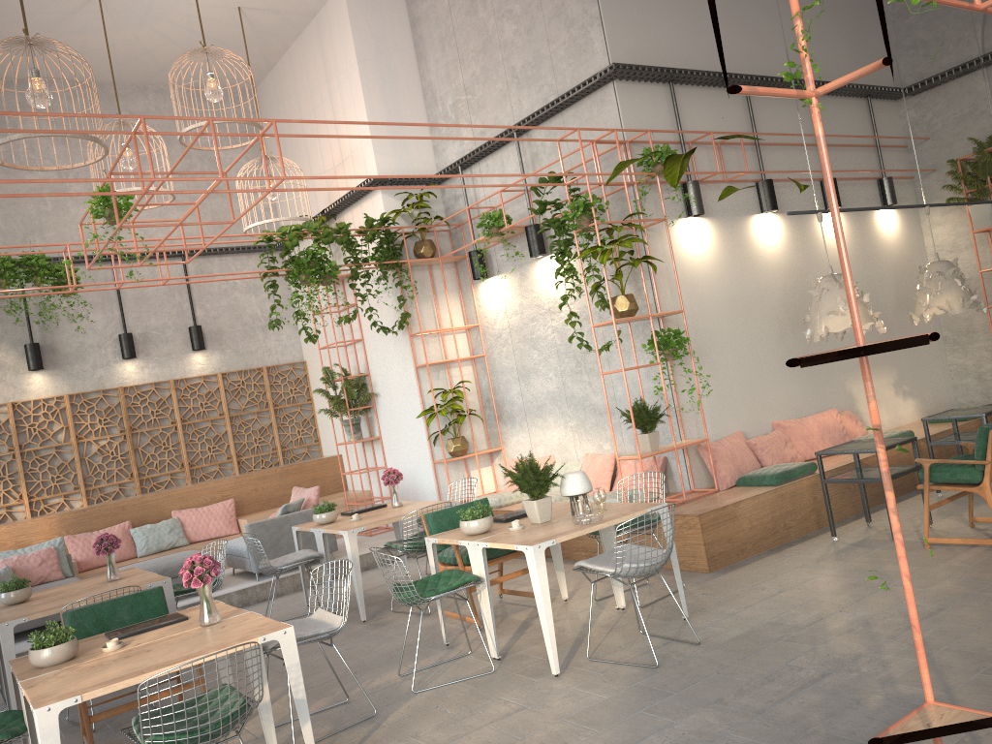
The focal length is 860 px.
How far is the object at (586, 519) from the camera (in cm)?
584.3
